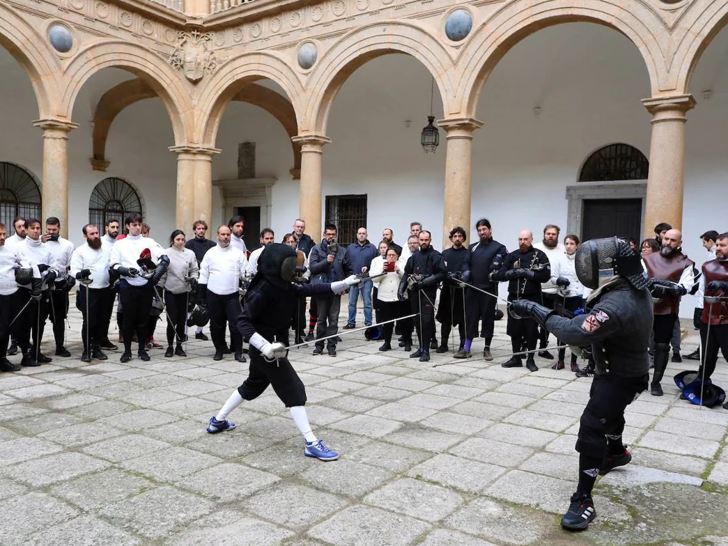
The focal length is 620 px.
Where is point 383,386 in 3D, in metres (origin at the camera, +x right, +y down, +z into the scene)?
(0.20, 1.18, 6.40)

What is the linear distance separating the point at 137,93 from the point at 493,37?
1034cm

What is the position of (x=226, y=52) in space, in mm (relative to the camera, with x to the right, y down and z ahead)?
(-3067, -4910, 13914)

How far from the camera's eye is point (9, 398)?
5.75 metres

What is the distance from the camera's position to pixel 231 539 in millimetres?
3065

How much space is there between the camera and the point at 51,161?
1240cm

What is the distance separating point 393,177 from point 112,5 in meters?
7.19

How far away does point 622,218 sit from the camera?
12.6 m

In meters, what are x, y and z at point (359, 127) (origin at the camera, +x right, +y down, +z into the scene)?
(-0.12, -3.78, 16.16)

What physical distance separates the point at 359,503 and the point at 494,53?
29.3 feet

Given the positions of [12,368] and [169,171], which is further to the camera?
[169,171]

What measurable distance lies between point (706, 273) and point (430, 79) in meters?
9.79

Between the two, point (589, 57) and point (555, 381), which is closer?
point (555, 381)

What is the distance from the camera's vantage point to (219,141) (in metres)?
19.1

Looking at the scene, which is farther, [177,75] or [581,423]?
[177,75]

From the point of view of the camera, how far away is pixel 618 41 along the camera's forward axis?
38.8 feet

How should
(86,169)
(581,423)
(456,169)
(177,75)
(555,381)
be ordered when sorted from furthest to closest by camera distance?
(86,169), (177,75), (456,169), (555,381), (581,423)

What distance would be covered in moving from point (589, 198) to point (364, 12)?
5.91 m

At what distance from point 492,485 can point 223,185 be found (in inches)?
647

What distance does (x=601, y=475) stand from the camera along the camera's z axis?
12.0 ft

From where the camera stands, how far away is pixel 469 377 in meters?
6.87

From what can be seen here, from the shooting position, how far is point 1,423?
4.99 meters

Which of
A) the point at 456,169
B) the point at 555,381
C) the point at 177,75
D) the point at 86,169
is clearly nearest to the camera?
the point at 555,381
